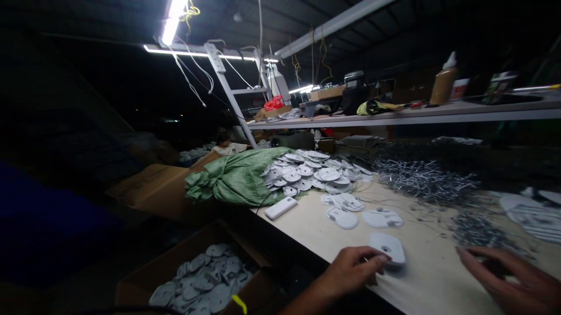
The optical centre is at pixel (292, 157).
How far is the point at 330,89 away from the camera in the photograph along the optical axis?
0.632 m

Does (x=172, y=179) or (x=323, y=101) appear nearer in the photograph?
(x=323, y=101)

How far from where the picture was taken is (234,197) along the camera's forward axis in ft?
2.236

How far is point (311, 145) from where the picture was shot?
1.310 metres

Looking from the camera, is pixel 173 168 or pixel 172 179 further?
pixel 173 168

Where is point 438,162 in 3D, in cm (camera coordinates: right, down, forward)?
(58.7, 2.4, 55.7)

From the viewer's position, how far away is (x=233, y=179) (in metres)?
0.746

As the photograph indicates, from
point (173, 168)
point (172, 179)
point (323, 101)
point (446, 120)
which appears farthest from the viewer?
point (173, 168)

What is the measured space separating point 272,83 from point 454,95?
104.0 cm

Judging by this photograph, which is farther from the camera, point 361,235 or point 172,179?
point 172,179

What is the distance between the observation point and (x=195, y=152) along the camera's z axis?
324.3cm

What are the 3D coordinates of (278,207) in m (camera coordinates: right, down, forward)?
(-0.058, 0.291, 0.619)

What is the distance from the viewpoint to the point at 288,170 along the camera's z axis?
0.787 meters

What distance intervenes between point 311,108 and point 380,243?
0.726m

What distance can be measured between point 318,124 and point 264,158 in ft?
1.272

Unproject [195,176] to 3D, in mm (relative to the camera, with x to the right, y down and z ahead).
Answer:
(-524, 131, 755)

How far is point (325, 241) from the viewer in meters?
0.447

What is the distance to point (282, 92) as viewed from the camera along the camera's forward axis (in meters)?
1.149

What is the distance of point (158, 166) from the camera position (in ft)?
3.593

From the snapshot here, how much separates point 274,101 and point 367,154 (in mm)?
828

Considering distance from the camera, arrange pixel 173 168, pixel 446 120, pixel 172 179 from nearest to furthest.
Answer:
pixel 446 120 → pixel 172 179 → pixel 173 168

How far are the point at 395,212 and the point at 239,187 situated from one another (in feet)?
2.219

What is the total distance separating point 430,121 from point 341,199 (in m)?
0.486
